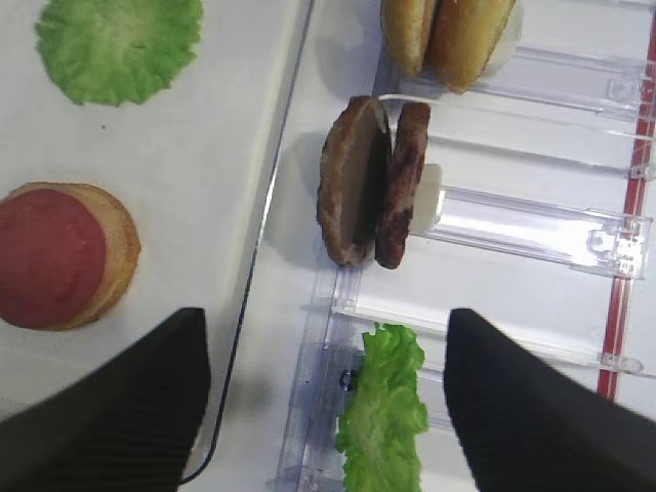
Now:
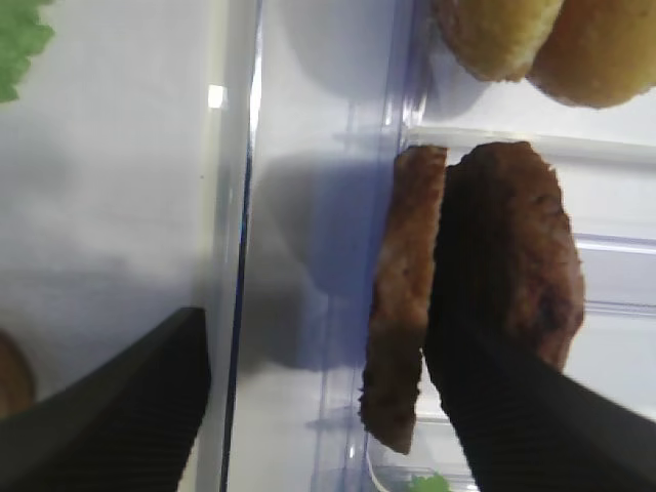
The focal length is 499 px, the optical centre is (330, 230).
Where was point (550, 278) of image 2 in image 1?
[411, 141]
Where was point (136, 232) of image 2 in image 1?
[218, 166]
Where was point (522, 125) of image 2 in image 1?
[455, 126]
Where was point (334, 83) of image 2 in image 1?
[343, 94]
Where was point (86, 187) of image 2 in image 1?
[196, 138]
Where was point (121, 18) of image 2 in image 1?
[231, 53]
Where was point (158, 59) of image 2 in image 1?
[247, 74]
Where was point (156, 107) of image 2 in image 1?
[241, 99]
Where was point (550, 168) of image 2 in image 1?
[429, 107]
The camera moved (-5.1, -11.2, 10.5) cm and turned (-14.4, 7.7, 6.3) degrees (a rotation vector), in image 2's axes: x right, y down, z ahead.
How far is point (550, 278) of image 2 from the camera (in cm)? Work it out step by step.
Same point in image 1: (411, 141)
Lens distortion: small
With the camera's turn undone = (411, 141) rotated by (14.4, -7.7, -6.3) degrees = (329, -1)
Shift in y = -1 - 278 = -279 px
Pixels from centre = -1 - 230 = -231 px
Depth = (focal length * move down - pixels from centre * move ahead) / shift = (499 * (-11.2) - (-231) * 10.5) / (-279) = (-5588.8 - (-2425.5)) / (-279) = -3163.3 / (-279) = 11.3 cm
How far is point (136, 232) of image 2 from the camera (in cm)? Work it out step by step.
Same point in image 1: (218, 166)
Lens distortion: small
With the camera's turn undone = (218, 166) rotated by (14.4, -7.7, -6.3) degrees = (120, 44)
Shift in y = 44 - 232 = -188 px
Pixels from centre = 44 - 230 = -186 px
Depth = (focal length * move down - pixels from centre * move ahead) / shift = (499 * (-11.2) - (-186) * 10.5) / (-188) = (-5588.8 - (-1953)) / (-188) = -3635.8 / (-188) = 19.3 cm
